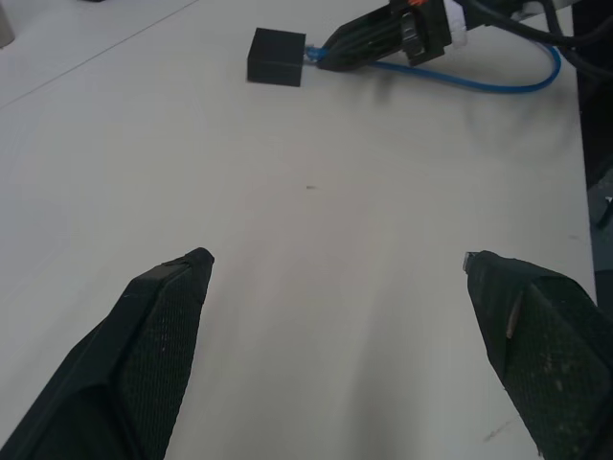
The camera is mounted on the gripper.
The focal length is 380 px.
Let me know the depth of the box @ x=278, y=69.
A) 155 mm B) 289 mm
B)
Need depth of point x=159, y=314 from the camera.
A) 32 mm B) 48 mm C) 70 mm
C)
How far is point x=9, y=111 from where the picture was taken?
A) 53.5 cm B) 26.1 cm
B)
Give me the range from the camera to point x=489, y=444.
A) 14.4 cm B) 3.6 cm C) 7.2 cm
A)
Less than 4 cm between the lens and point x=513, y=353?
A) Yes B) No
B)
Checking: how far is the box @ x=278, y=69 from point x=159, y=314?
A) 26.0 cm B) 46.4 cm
A)
